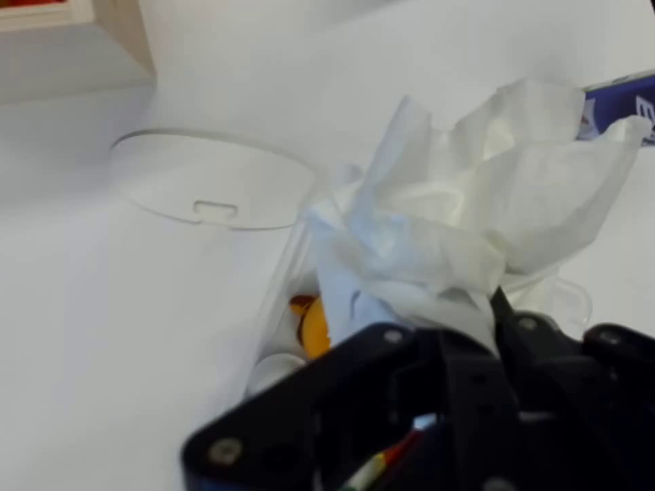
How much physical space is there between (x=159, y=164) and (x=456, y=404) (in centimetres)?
32.2

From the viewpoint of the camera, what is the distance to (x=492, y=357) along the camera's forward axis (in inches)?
4.08

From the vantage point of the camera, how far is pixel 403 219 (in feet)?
0.463

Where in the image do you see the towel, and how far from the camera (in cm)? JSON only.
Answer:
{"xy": [438, 232], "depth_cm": 13.7}

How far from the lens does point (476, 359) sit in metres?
0.102

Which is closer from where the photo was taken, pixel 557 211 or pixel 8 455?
pixel 557 211

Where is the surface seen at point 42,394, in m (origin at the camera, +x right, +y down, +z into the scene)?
(-0.201, 0.106, 0.377)

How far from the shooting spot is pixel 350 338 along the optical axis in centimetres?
12.0

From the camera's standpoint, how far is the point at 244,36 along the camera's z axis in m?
0.362

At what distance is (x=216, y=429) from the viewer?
9.2 cm

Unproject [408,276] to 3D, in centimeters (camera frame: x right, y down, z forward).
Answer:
(2.3, 0.9, 14.0)

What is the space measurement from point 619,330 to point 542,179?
47 millimetres

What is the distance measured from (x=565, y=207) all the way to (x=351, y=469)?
9.2 centimetres

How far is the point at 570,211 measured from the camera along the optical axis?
0.138m

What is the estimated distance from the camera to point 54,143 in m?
0.355

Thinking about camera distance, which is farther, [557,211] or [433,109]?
[433,109]

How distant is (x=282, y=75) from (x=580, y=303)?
32.2 centimetres

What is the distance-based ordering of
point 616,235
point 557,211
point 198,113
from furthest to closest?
point 616,235
point 198,113
point 557,211
